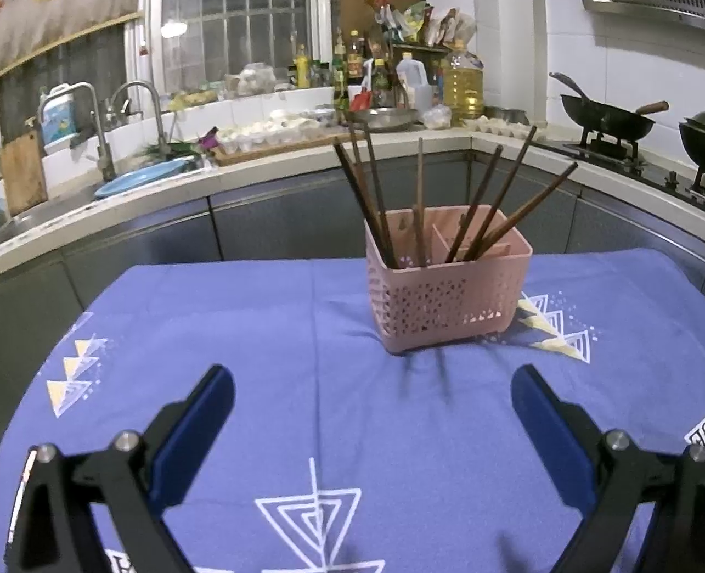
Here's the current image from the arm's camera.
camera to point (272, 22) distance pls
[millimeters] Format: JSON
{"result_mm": 1095}
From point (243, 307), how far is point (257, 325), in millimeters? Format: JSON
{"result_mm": 46}
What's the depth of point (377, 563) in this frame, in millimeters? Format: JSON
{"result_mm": 178}
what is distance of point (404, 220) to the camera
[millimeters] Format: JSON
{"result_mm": 364}
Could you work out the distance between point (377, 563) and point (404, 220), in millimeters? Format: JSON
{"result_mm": 328}
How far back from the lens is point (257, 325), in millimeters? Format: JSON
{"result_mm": 393}
